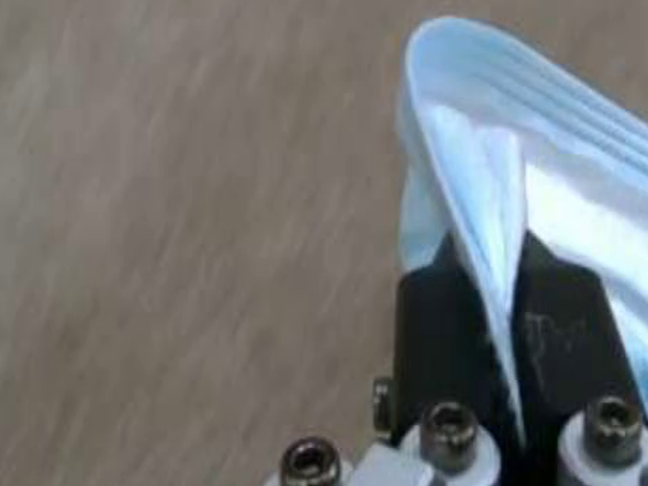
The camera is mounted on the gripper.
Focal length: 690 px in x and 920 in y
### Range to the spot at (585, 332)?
The spot at (585, 332) is at a depth of 4 inches.

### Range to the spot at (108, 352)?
The spot at (108, 352) is at a depth of 8 inches.

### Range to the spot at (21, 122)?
The spot at (21, 122) is at a depth of 10 inches.

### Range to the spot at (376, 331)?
The spot at (376, 331) is at a depth of 9 inches.

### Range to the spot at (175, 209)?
The spot at (175, 209) is at a depth of 9 inches.

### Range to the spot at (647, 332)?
The spot at (647, 332) is at a depth of 6 inches.

